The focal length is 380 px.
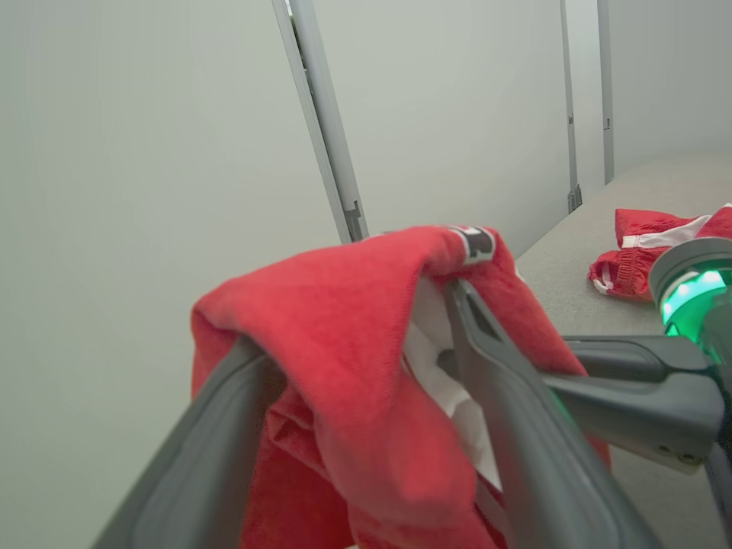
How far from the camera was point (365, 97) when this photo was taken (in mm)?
726

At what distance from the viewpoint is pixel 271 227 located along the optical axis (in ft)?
2.082

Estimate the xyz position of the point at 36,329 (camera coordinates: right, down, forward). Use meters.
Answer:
(-0.391, 0.065, 0.450)

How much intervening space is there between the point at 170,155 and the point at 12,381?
13.13 inches

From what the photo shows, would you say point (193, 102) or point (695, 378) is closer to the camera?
point (695, 378)

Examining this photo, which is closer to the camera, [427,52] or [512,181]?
[427,52]

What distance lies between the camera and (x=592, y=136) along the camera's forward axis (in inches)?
54.70

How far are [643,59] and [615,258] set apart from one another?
1.169 metres

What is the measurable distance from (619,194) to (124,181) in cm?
93.3

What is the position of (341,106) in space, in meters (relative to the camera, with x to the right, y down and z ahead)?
(-0.045, -0.317, 0.693)

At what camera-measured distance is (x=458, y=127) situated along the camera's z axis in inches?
36.74

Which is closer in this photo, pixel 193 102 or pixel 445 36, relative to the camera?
pixel 193 102

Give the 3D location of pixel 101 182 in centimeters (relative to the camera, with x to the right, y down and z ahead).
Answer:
(-33.1, -11.6, 47.3)

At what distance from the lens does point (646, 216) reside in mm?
462

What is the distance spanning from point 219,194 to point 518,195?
96.1 cm

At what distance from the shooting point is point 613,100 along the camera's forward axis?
129.8 centimetres

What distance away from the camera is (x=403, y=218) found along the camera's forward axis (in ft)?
2.755

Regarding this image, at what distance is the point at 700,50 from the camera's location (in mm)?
1018

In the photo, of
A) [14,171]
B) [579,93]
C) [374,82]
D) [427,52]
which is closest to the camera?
[14,171]

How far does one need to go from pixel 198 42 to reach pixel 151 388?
1.626 feet

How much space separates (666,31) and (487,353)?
61.73 inches

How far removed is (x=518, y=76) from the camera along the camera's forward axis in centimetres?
109.3

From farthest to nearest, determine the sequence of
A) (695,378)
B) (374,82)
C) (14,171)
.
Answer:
1. (374,82)
2. (14,171)
3. (695,378)
